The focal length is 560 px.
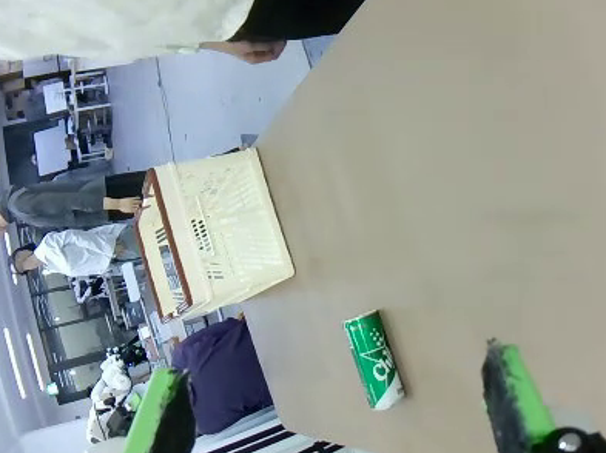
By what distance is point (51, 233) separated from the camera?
136.47 inches

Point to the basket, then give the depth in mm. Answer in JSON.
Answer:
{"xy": [210, 234], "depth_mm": 971}

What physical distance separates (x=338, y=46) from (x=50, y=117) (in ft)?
23.205

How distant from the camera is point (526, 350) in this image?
52.2 cm

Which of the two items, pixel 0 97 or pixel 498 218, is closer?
pixel 498 218

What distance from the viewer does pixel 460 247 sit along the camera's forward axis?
1.921 feet

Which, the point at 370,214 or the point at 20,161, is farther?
the point at 20,161

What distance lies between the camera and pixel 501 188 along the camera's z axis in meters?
0.510

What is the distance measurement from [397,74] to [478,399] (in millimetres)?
394

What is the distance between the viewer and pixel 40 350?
20.989ft

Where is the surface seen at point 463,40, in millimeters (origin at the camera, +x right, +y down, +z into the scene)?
(156, -184, 509)

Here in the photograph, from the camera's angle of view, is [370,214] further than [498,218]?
Yes

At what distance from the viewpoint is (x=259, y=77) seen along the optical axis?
330.8 centimetres

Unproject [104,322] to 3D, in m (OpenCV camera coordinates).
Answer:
(-2.632, 1.264, 6.926)

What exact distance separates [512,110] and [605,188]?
0.118 meters

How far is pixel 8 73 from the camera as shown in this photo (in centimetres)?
632.3

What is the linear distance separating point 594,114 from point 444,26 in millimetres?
195

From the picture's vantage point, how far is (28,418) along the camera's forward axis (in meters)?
5.874
